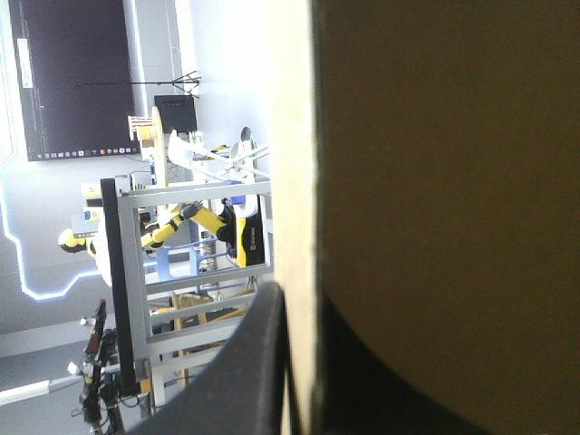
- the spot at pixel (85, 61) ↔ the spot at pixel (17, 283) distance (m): 2.08
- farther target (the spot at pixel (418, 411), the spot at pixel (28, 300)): spot at pixel (28, 300)
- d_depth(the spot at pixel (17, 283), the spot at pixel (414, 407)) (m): 4.02
